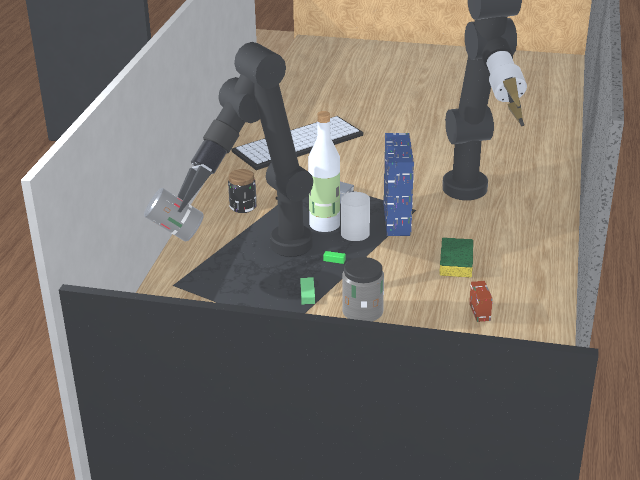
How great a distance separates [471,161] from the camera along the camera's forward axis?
8.968 feet

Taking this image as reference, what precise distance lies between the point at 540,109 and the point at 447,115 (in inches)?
23.72

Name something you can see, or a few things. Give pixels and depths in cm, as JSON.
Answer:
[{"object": "box", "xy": [480, 301], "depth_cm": 230.4}]

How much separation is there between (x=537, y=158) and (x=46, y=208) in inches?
53.46

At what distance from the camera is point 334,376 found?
202.6 centimetres

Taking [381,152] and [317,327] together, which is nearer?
[317,327]

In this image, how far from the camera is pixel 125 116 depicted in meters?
2.68

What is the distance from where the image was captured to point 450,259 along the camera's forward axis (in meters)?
2.48

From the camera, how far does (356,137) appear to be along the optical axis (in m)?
3.07

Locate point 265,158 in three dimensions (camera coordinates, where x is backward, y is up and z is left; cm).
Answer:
(-294.0, 22.2, 14.8)

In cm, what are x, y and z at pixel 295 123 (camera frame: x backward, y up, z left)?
(-315.7, 34.0, 7.2)

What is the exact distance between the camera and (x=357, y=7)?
3641mm

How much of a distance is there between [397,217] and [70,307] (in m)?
0.87

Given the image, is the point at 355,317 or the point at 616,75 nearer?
the point at 616,75

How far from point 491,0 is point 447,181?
54.6 centimetres

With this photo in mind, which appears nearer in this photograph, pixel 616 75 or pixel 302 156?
pixel 616 75

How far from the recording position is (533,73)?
3.44 m

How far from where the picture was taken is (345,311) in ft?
7.67
